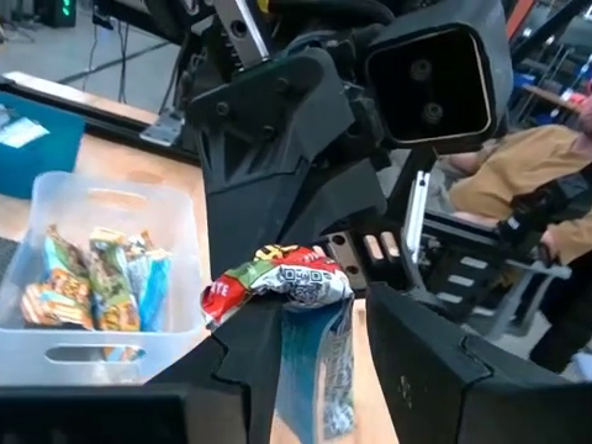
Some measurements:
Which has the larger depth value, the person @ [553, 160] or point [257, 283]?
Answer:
The person @ [553, 160]
